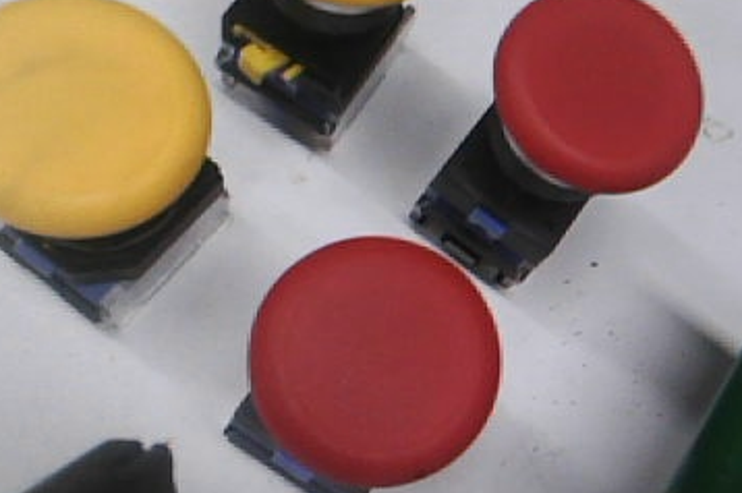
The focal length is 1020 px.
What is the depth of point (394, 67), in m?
0.246
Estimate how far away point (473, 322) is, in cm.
15.9
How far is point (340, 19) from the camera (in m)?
0.188
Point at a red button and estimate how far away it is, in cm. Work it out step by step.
Location: (376, 359)
Edge pixels: (249, 361), (500, 361)
Size in the image = 500 − 249 = 251 px
Real size ≈ 3.8 cm
Distance from the camera = focal length × real size ÷ size in the image = 1020 × 3.8 ÷ 251 = 15.4 cm
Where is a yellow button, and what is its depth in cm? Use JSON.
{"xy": [71, 110], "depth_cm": 15.0}
